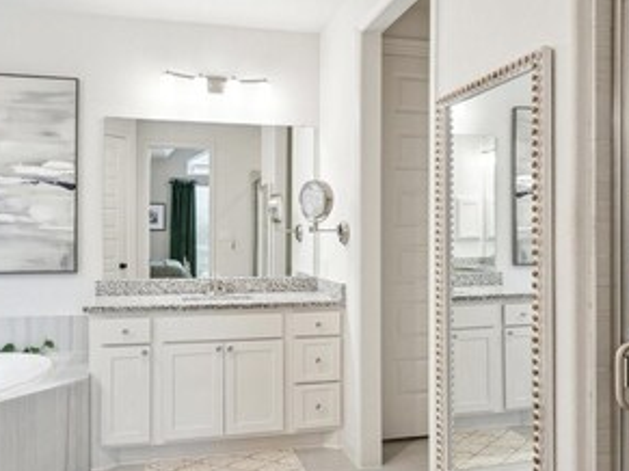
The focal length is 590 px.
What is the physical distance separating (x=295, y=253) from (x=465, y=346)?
1859 millimetres

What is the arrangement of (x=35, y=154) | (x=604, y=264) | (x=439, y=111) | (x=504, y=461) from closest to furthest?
(x=604, y=264) → (x=504, y=461) → (x=439, y=111) → (x=35, y=154)

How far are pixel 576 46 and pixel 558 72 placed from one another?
0.08 meters

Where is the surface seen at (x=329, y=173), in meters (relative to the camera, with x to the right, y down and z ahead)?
(0.08, -0.39, 3.69)

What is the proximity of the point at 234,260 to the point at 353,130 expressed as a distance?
116cm

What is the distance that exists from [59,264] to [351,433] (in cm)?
197

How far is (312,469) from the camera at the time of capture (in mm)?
3215

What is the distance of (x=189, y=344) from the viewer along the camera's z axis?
10.7 feet

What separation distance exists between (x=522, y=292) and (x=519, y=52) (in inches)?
28.0

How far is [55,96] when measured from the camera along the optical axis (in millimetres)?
3423

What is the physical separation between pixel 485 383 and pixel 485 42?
1.14 meters

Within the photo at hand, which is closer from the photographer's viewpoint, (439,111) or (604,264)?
(604,264)

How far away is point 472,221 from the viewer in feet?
6.90

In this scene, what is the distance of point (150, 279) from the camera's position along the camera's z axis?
360 cm

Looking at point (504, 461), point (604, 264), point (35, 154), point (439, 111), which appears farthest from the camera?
point (35, 154)

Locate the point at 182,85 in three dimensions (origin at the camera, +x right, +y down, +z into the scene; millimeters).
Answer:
(-846, -960, 3681)

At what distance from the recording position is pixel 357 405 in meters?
3.30

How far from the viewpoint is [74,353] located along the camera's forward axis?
11.2ft

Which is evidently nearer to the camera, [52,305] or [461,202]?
[461,202]

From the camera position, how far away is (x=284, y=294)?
371cm

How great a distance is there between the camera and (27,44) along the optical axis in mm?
3403

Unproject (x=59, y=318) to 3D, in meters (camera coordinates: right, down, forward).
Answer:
(-1.53, 0.49, 3.46)

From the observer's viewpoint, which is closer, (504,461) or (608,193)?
(608,193)
